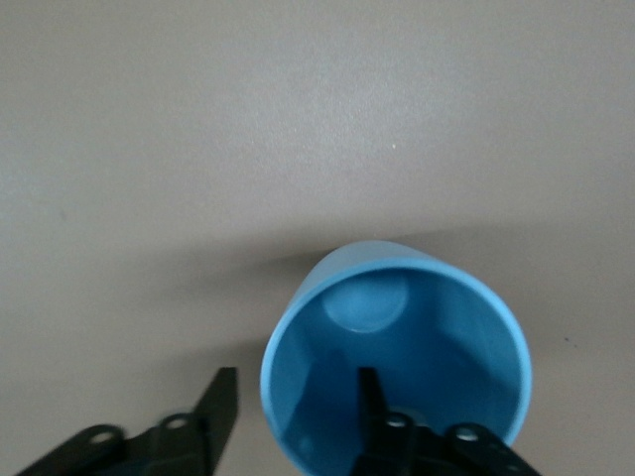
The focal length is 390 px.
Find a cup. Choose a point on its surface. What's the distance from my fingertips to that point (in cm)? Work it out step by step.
Where the fingertips would meet: pixel (296, 387), depth: about 16.4 cm
Cup: pixel (397, 326), depth: about 19.9 cm
Forward = object depth - fingertip depth = 19.9 - 16.4 = 3.5 cm
Right of the fingertips: about 5.0 cm
Down from the fingertips: about -1.9 cm
Total distance = sqrt(forward^2 + right^2 + down^2) = sqrt(3.5^2 + 5.0^2 + (-1.9)^2) = 6.4 cm
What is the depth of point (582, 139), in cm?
19.0
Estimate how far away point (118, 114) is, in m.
0.191
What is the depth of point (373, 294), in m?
0.201
